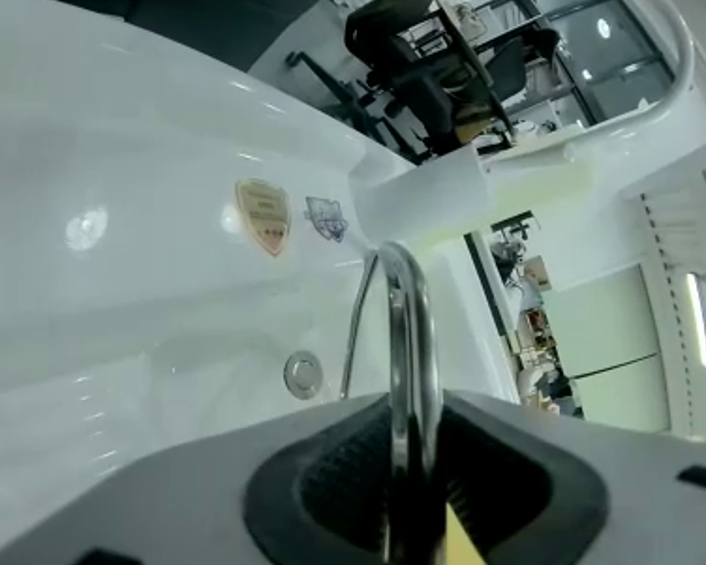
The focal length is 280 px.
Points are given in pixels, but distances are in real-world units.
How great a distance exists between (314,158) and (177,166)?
0.103 meters

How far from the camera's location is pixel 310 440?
3.04 inches

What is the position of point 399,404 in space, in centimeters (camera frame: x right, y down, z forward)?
(1.5, 4.4, 9.8)

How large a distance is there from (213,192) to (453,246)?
0.371m

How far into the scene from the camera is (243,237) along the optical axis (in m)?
0.154

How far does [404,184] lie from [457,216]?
0.165 feet

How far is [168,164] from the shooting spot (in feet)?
0.394

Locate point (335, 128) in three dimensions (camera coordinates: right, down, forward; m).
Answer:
(-0.017, -0.117, 0.201)

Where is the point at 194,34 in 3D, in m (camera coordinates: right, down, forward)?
(-0.177, -0.240, 0.216)

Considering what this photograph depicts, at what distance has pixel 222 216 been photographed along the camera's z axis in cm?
14.5

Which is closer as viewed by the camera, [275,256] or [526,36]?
[275,256]

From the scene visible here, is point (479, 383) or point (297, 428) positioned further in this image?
point (479, 383)

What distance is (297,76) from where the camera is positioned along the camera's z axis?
1.169 metres

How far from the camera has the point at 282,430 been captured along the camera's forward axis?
8.2cm

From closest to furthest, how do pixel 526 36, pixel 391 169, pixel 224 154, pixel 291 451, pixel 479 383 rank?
pixel 291 451
pixel 224 154
pixel 391 169
pixel 479 383
pixel 526 36

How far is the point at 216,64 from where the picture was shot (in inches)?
4.73

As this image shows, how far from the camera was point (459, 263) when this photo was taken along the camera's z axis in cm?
42.8

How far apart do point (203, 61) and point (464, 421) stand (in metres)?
0.193

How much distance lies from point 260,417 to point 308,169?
0.803 feet

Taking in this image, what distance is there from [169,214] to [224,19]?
0.839 feet

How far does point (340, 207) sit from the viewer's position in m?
0.223

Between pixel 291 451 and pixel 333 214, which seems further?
pixel 333 214

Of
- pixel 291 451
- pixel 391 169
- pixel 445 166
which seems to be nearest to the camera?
pixel 291 451
